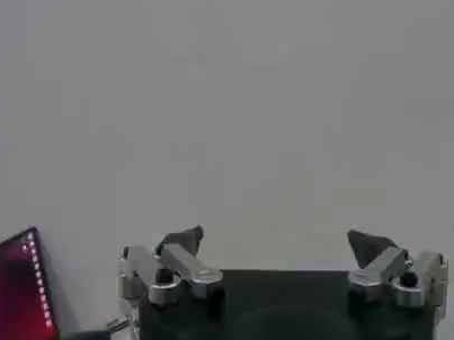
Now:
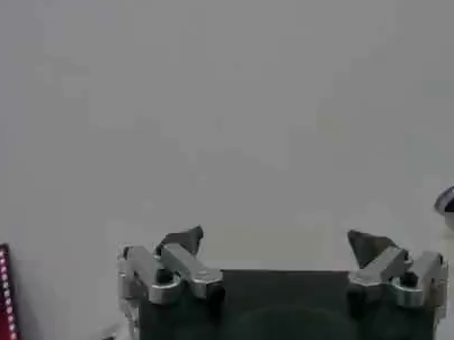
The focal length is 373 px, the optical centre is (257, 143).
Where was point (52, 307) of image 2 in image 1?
[82, 288]
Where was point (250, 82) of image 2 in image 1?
[269, 60]
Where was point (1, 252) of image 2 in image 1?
[30, 235]
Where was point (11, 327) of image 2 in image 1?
[44, 306]
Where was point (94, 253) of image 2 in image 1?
[120, 235]
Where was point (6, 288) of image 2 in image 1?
[37, 270]
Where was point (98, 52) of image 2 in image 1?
[116, 35]
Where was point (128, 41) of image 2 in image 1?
[145, 23]
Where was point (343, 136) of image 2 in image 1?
[364, 112]
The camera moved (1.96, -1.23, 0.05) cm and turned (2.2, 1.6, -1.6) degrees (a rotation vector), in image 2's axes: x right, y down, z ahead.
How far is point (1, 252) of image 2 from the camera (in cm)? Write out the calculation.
Same point in image 1: (30, 235)
Lens distortion: small
With the camera's turn undone = (30, 235) rotated by (-2.2, -1.6, 1.6) degrees = (10, 245)
Disparity in x = 10 − 1 = 9 px, too small to triangulate
Depth ≈ 71.5 cm
